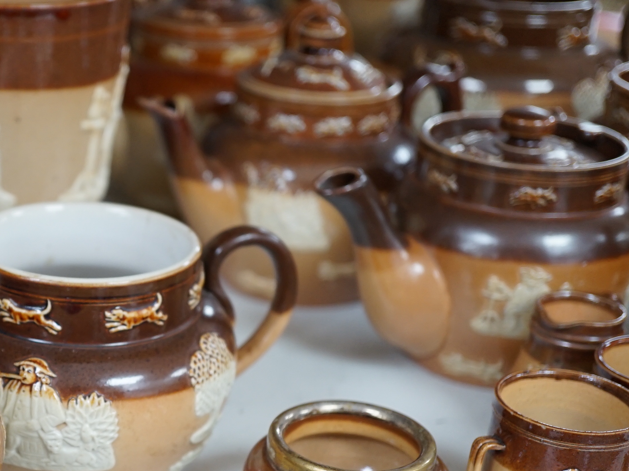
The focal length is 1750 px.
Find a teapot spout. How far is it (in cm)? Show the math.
Pixel: (390, 268)
Edge pixels: (337, 170), (435, 354)
Apparent size = sqrt((435 - 337)^2 + (354 - 170)^2) = 208 px
True size: about 7.9 cm
Distance from the camera = focal length * true size / apparent size = 1750 * 7.9 / 208 = 66.5 cm
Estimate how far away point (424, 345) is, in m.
0.68
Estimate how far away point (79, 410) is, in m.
0.56
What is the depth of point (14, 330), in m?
0.57
